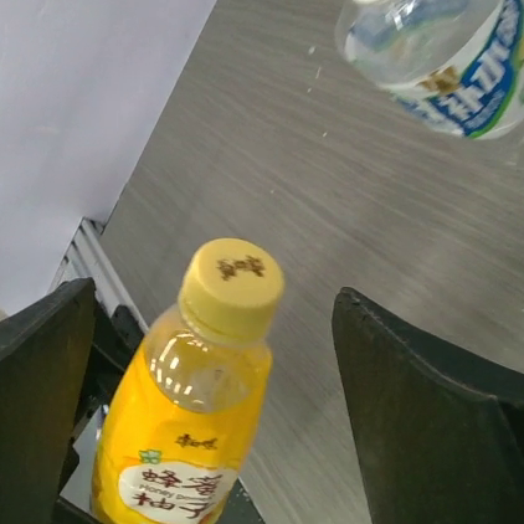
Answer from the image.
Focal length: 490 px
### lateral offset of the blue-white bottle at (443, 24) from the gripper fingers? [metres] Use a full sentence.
Measured left/right from the fingertips, the blue-white bottle at (443, 24) sits 0.089 metres right.

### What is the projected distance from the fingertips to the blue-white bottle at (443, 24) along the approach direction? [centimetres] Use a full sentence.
In the pointing direction, the distance still to close between the jaws and the blue-white bottle at (443, 24) is 10.1 centimetres.

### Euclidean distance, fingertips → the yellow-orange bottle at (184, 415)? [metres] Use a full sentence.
The distance from the fingertips to the yellow-orange bottle at (184, 415) is 0.048 metres.

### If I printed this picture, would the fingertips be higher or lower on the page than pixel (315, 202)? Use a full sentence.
In the picture, the fingertips appear lower than pixel (315, 202).

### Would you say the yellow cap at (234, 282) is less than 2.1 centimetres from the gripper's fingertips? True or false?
True.

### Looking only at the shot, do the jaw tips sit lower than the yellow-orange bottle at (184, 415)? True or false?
False.

